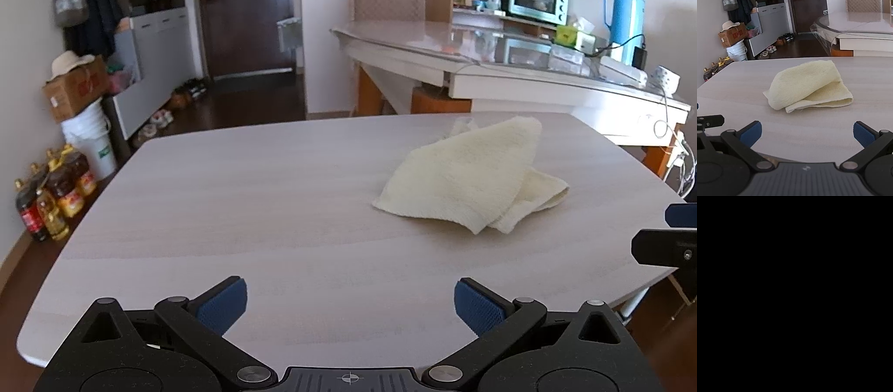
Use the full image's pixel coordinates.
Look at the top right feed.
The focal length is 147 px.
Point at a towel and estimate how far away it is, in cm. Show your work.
Position in the image: (806, 83)
Opposite edges: (804, 62), (809, 107)
Apparent span = sqrt((809 - 804)^2 + (107 - 62)^2) = 45 px
Actual span: about 9.0 cm
Depth = focal length * actual span / apparent span = 147 * 9.0 / 45 = 29.4 cm
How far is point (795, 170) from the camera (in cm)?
5.2
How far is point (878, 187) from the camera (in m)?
0.04
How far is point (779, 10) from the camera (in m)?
2.95
